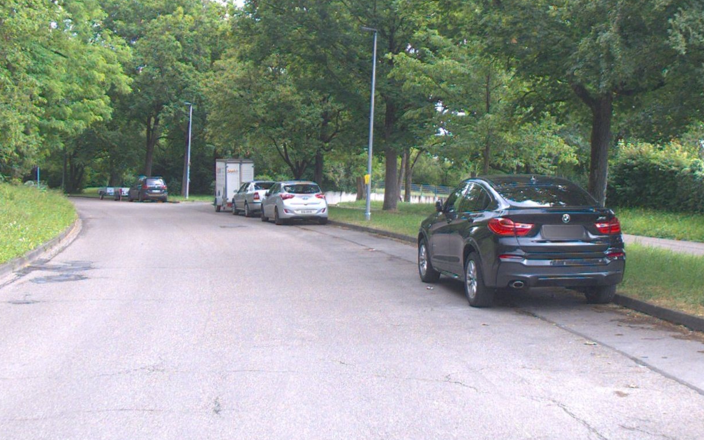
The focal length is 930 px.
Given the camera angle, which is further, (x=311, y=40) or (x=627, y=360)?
(x=311, y=40)

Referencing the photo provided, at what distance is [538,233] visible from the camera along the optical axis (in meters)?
11.3

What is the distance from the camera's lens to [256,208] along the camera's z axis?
1487 inches

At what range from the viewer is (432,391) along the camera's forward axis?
22.7ft

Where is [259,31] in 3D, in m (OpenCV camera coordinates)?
(-3.21, -6.25, 32.28)

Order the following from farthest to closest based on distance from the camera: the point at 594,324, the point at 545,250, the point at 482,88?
the point at 482,88
the point at 545,250
the point at 594,324

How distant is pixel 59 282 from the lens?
47.7 ft

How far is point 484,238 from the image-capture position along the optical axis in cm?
1154

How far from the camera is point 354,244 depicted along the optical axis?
23.4 m

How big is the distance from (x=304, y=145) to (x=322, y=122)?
14.6 ft

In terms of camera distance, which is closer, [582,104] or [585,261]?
[585,261]

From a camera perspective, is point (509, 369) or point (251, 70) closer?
point (509, 369)

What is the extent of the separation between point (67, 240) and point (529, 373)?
18961 millimetres

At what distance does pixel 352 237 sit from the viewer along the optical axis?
86.1 feet

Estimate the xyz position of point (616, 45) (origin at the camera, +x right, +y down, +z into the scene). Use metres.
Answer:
(3.06, -1.92, 10.73)

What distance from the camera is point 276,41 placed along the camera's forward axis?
34045 millimetres

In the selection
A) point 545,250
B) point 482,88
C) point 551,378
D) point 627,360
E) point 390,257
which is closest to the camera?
point 551,378

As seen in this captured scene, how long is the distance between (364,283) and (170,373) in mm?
7259

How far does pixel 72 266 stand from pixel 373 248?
24.8ft

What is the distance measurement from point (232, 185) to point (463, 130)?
19.7 meters

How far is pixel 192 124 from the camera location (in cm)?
6967

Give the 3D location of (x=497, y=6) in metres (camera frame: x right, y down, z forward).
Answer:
(3.02, -4.21, 19.14)

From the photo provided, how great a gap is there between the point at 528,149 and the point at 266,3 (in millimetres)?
11725
